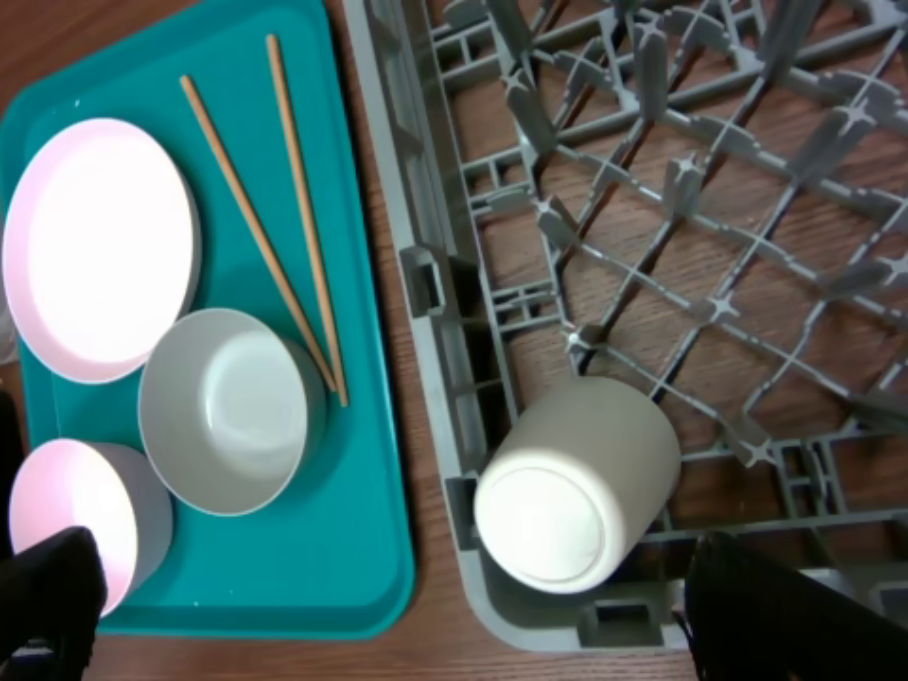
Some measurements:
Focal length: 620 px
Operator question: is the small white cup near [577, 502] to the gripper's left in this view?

No

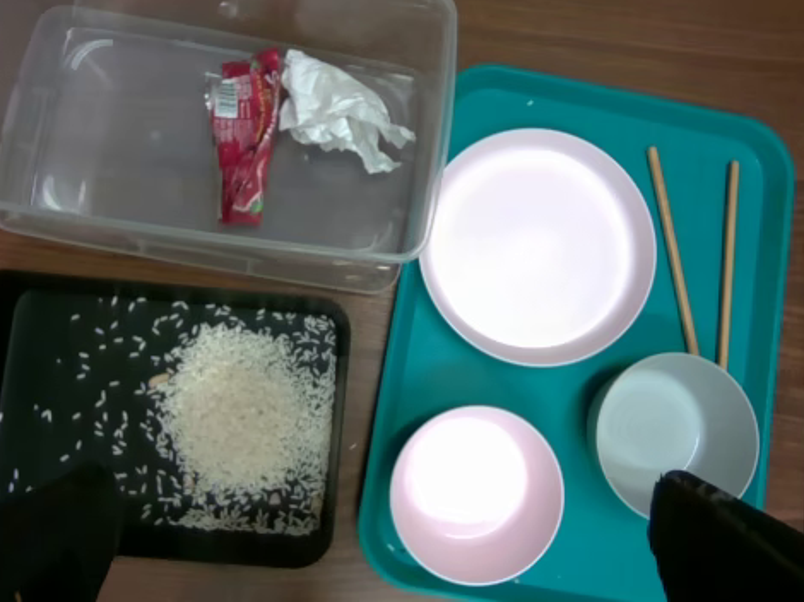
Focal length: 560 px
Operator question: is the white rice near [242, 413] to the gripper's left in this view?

Yes

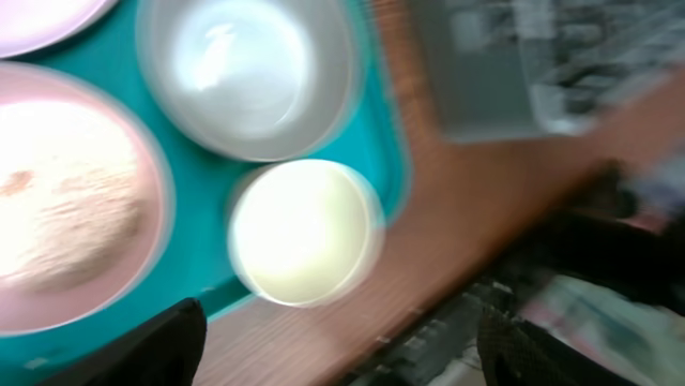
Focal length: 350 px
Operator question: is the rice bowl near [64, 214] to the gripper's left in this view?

Yes

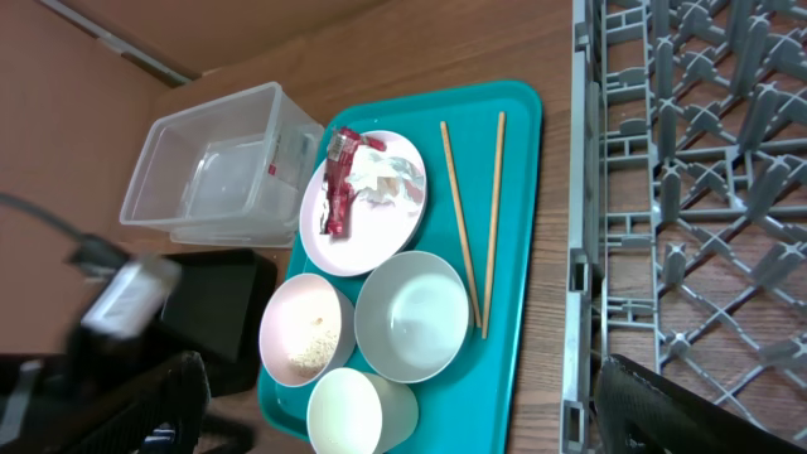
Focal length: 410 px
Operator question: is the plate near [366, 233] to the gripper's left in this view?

Yes

